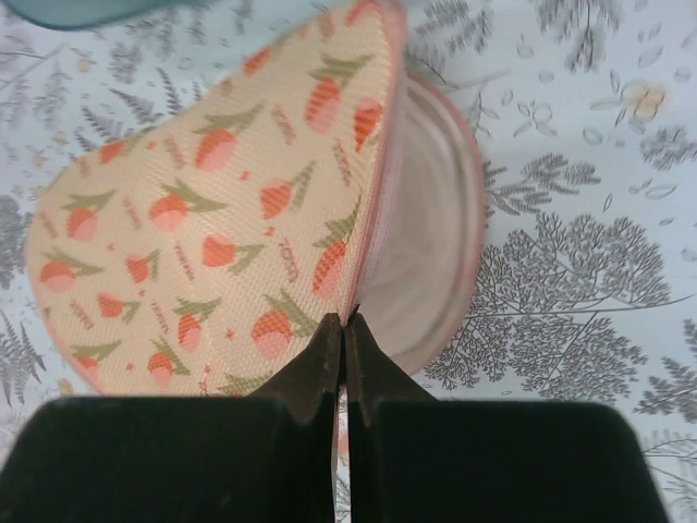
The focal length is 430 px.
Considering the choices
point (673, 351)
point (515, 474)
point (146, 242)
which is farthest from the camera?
point (146, 242)

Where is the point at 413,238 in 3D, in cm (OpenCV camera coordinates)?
(3.4, -1.5, 22.3)

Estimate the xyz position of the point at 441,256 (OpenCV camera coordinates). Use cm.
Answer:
(4.8, -0.5, 22.4)

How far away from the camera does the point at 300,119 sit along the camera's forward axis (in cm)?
19.6

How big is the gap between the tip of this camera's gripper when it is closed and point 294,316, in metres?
0.054

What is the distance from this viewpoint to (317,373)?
9.1 cm

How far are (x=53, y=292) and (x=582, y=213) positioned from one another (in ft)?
1.098

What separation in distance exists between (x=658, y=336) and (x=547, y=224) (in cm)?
7.5

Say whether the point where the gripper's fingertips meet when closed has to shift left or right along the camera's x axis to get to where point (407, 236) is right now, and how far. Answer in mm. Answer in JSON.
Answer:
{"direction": "right", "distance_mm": 32}

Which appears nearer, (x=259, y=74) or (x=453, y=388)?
(x=259, y=74)

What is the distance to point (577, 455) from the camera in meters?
0.031

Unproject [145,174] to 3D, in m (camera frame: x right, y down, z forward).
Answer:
(-0.120, -0.054, 0.251)

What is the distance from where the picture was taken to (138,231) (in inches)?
10.10

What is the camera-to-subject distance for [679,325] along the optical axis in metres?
0.200

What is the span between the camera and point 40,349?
0.379 metres

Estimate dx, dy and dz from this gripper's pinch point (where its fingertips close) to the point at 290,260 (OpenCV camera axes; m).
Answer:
(-0.026, -0.022, 0.051)

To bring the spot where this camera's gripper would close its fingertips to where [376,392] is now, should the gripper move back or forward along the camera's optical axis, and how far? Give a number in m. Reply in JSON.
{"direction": "back", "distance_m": 0.070}

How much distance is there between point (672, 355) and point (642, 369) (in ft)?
0.049

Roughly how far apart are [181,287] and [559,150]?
0.208m

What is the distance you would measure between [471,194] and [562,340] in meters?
0.090

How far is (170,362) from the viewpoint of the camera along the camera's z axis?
24.9cm

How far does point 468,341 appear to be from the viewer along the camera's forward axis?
23.9 cm

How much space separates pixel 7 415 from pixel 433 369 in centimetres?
44.2

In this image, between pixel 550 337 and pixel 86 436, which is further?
pixel 550 337

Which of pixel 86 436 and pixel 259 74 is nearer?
pixel 86 436

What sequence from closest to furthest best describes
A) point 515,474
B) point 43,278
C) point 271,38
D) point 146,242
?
point 515,474
point 271,38
point 146,242
point 43,278

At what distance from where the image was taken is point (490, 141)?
208 mm
